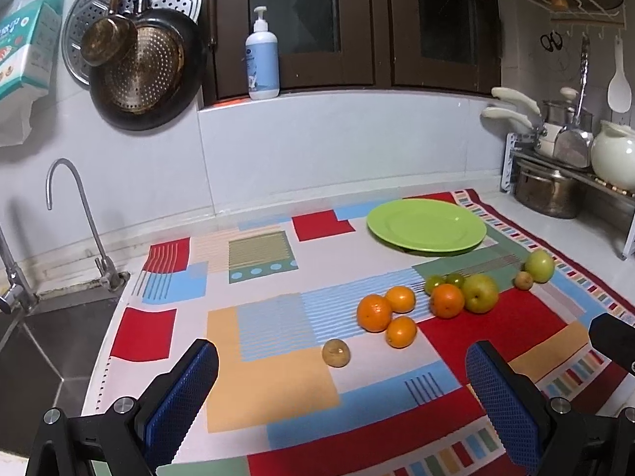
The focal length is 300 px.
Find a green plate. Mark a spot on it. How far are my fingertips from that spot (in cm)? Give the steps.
Where the fingertips would meet: at (341, 333), depth ≈ 13.1 cm
Green plate: at (417, 225), depth ≈ 55.4 cm
Forward = object depth - fingertip depth = 55.4 - 13.1 = 42.3 cm
Right of the fingertips ≈ 14.3 cm
Down from the fingertips ≈ -9.1 cm
Total distance = √(forward² + right² + down²) = √(42.3² + 14.3² + (-9.1)²) = 45.6 cm
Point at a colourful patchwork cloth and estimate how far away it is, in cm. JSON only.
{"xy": [300, 459], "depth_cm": 20.2}
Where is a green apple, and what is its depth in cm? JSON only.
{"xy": [480, 289], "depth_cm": 32.3}
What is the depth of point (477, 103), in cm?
61.0
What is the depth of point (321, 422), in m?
0.234
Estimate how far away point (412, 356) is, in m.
0.295
